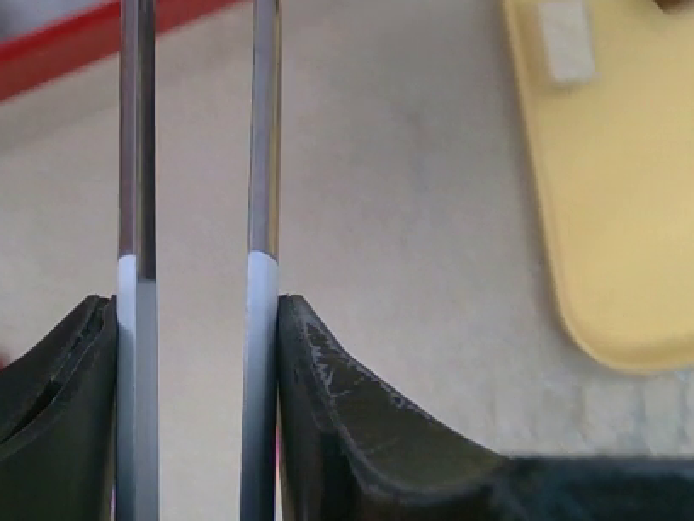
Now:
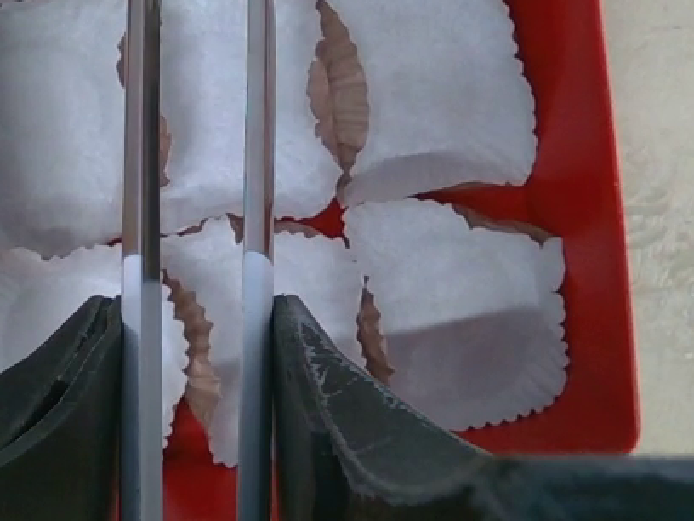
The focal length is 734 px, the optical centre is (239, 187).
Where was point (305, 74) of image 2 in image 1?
out of view
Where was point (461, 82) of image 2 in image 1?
out of view
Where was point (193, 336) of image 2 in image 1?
out of view
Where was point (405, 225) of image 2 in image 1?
out of view
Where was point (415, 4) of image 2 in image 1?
out of view
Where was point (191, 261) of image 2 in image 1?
out of view
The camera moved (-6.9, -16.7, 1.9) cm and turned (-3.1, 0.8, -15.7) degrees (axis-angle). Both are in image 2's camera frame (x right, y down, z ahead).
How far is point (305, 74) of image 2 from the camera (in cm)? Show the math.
In image 1: out of view, so can't triangulate
Depth ~ 24.0 cm
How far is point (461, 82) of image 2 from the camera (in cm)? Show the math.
In image 1: out of view, so can't triangulate
Depth ~ 25.1 cm
